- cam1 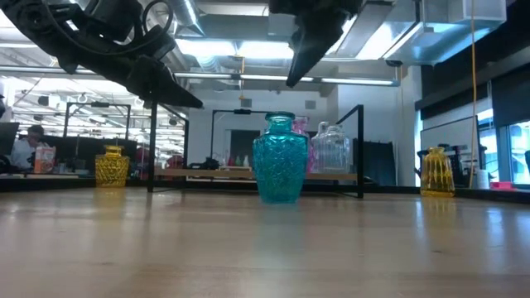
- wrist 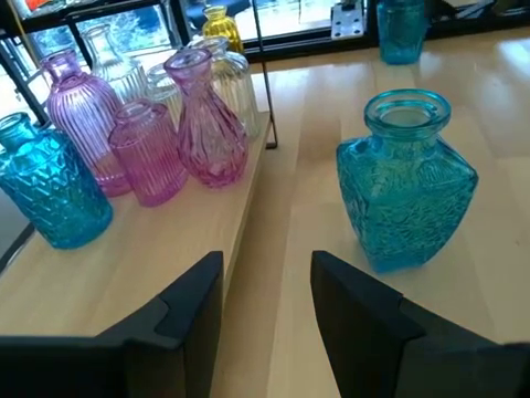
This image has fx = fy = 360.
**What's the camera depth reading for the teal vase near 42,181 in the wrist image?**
Around 24.9 centimeters

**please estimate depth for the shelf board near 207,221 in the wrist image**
Around 28.9 centimeters

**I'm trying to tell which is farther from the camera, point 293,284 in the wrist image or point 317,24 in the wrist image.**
Point 317,24 in the wrist image

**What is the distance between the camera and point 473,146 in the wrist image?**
Around 37.5 centimeters

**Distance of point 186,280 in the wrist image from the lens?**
Around 8.2 centimeters

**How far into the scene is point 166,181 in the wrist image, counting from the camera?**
Around 31.2 centimeters

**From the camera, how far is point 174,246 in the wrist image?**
Around 27.3 centimeters

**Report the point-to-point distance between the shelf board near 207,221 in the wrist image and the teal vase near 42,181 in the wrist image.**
Around 12.7 centimeters

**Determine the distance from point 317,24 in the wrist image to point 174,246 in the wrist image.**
Around 54.7 centimeters

